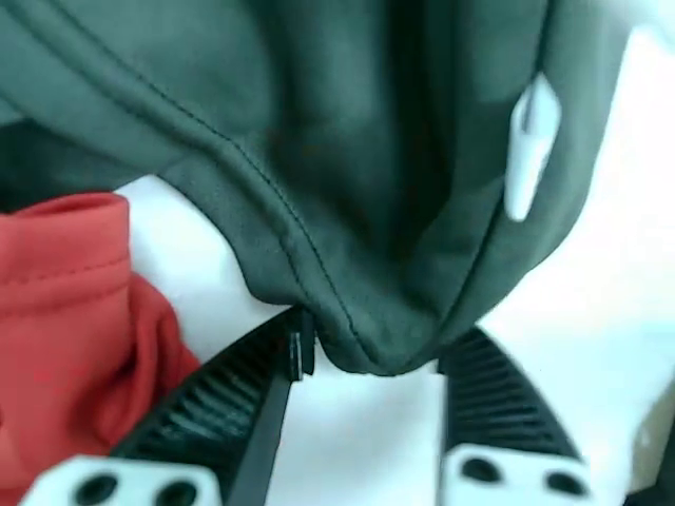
| the bunched red cloth @ [74, 306] depth from viewpoint (cm) | 9.5 |
| farther from viewpoint the point at [153, 417] vs the point at [196, 215] | point at [196, 215] |
| measured depth of the point at [647, 131] (cm) | 11.8 |
| the point at [215, 265] compared to the point at [169, 134], nearer | point at [169, 134] |
| camera depth of the point at [397, 250] (cm) | 12.3 |
